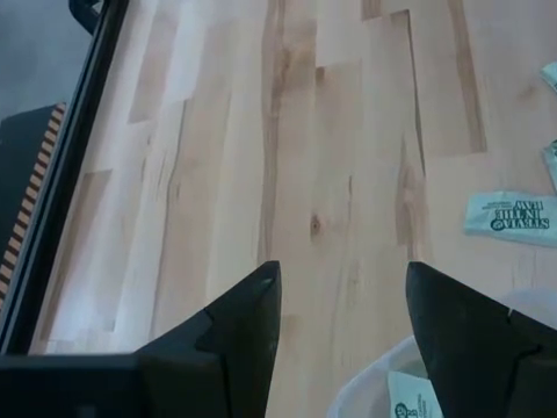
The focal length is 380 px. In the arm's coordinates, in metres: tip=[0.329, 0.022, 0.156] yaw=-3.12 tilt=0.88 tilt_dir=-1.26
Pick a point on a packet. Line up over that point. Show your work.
Packet: pixel (411, 397)
Going straight down, the gripper lands at: (405, 348)
Offset right in the image ≈ 0.002 m
Offset up in the image ≈ -0.028 m
Image right, in the arm's axes = (cos(yaw), sin(yaw)) = (cos(-3.12), sin(-3.12)) = (-1.000, -0.022)
Image up, in the arm's axes = (-sin(yaw), cos(yaw)) = (0.022, -1.000)
Move = offset right × image right + offset up × image up = 0.002 × (-1.000, -0.022) + (-0.028) × (0.022, -1.000) = (-0.003, 0.028) m
Target = tip + move = (0.329, 0.022) + (-0.003, 0.028) = (0.326, 0.050) m
Distance to move = √((-0.003)² + 0.028²) = 0.028 m
Lined up before moving (within 0.02 m)? 0.028 ≥ 0.02, so no
